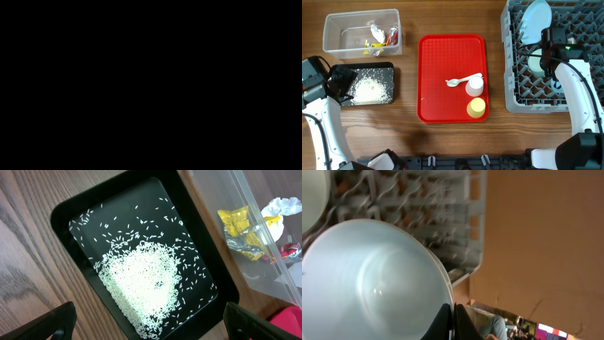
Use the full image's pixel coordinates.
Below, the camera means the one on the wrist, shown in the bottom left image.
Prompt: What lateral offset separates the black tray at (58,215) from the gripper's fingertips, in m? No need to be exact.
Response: left 0.12 metres

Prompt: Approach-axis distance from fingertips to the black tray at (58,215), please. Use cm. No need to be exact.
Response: 13 centimetres

